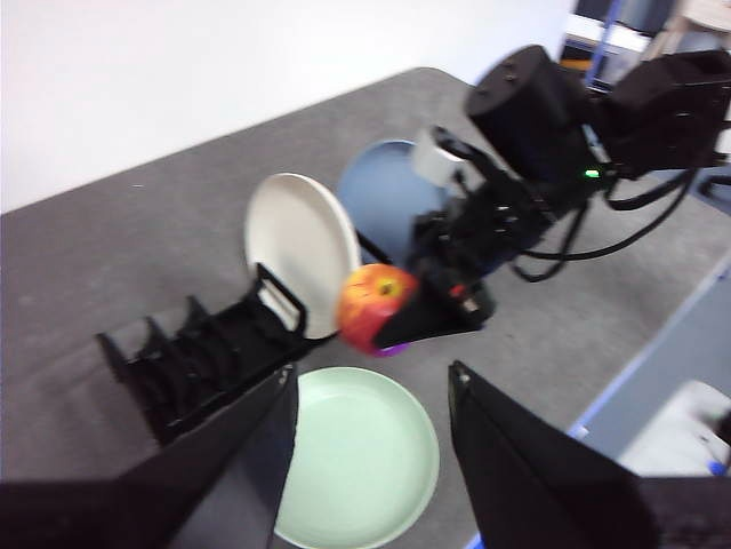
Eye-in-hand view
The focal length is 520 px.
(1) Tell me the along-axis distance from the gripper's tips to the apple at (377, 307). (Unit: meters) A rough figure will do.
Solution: 0.25 meters
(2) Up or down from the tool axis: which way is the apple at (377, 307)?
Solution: down
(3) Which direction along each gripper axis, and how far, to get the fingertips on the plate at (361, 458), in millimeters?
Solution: 13 millimeters left, 297 millimeters down and 327 millimeters forward
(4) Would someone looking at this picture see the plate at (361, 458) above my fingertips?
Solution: no
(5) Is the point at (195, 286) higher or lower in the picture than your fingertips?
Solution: higher
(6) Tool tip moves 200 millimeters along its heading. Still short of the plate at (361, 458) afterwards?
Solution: yes
